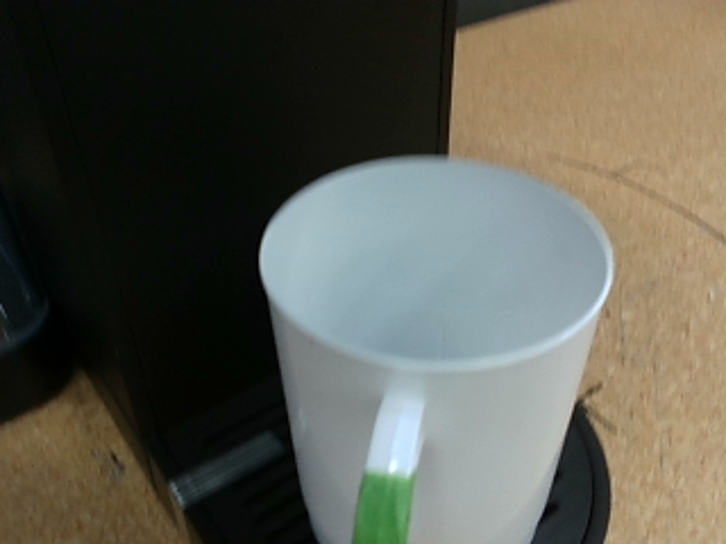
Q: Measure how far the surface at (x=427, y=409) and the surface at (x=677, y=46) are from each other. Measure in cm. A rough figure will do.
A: 52 cm.
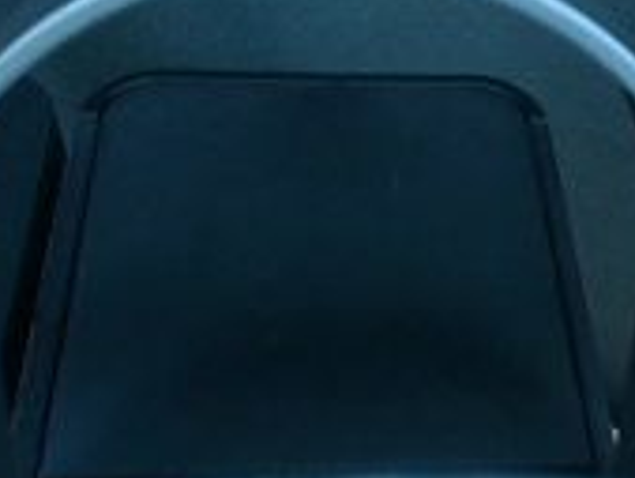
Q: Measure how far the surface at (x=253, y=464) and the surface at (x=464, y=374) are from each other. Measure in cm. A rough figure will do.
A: 5 cm.
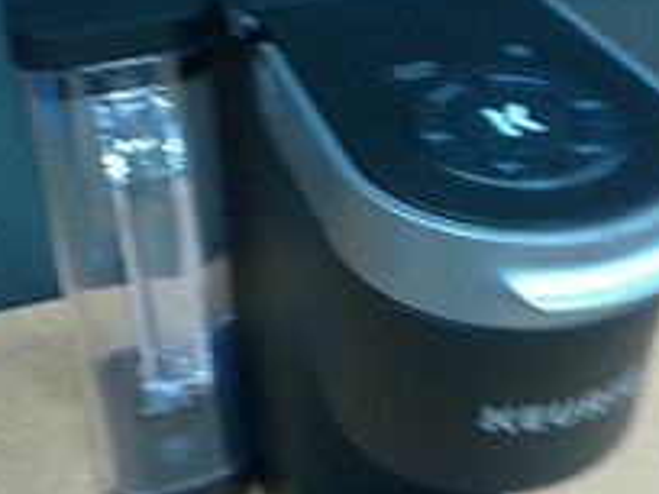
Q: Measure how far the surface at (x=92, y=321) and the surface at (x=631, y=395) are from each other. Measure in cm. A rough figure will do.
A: 24 cm.
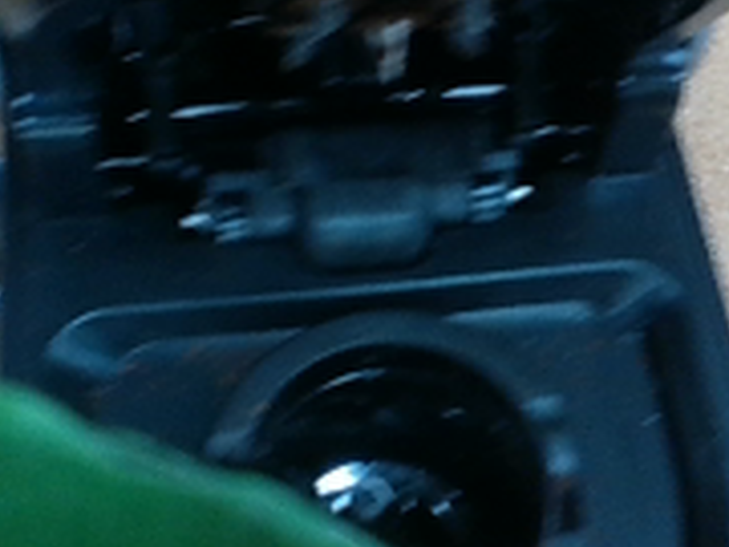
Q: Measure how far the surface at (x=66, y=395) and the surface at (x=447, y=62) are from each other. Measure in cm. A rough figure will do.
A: 9 cm.
